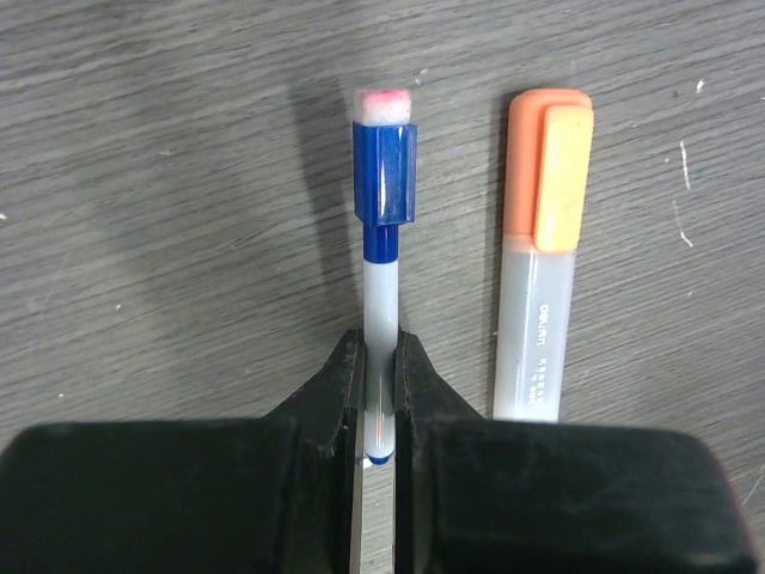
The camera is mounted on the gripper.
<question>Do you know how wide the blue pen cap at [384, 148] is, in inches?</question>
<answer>About 0.5 inches.</answer>
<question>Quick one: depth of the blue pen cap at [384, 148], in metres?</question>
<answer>About 0.100 metres.</answer>
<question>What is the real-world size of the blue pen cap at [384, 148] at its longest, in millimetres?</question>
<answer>About 21 millimetres.</answer>
